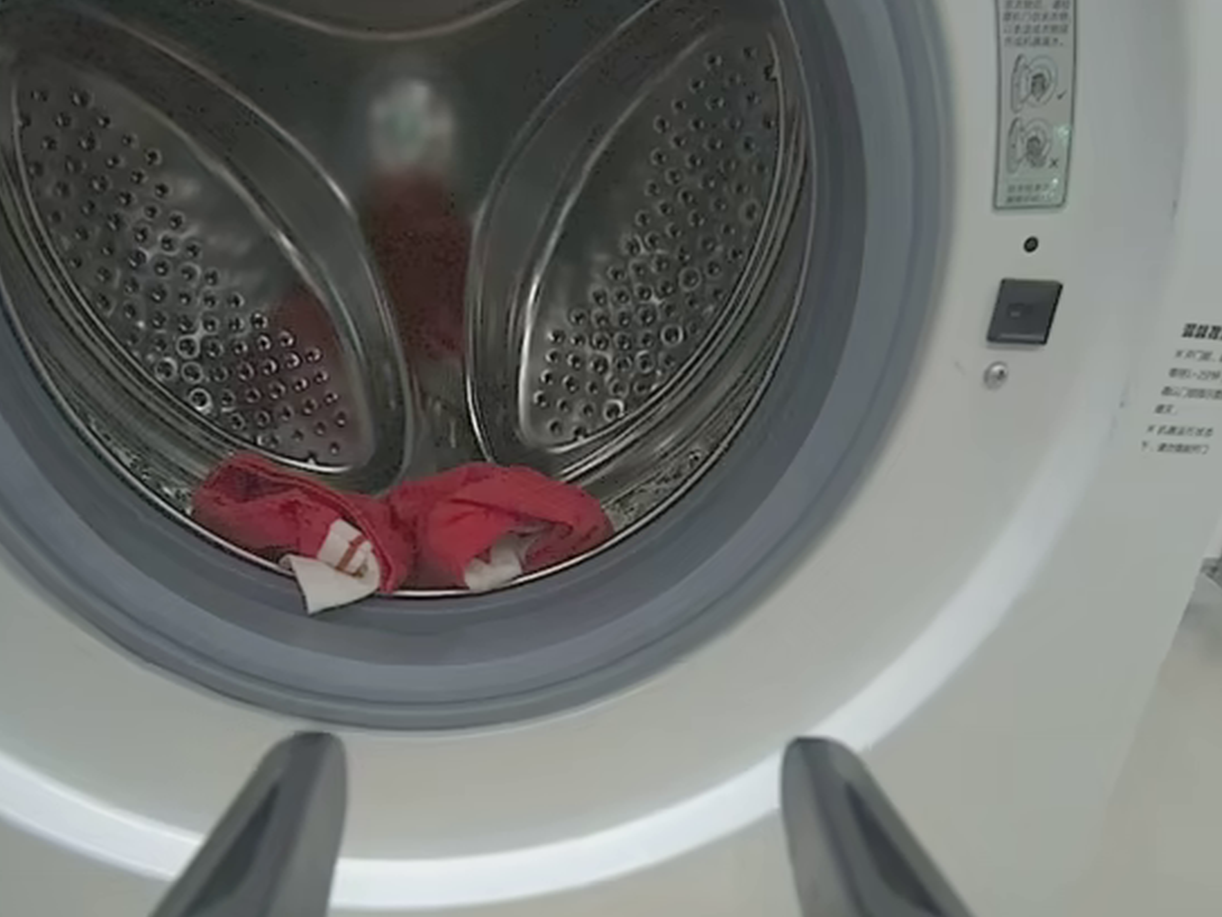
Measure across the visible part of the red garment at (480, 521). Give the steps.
True size ~ 7.5 cm
Edge pixels: (410, 534), (596, 501)
Size in the image = sqrt((596 - 410)**2 + (534 - 501)**2) = 189 px
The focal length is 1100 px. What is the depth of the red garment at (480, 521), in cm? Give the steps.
Depth = focal length * true size / size in the image = 1100 * 7.5 / 189 = 43.7 cm
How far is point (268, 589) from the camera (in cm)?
41.3
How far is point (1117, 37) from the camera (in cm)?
30.4
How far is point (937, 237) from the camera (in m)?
0.327
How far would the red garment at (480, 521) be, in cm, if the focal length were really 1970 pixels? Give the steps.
Depth = focal length * true size / size in the image = 1970 * 7.5 / 189 = 78.2 cm
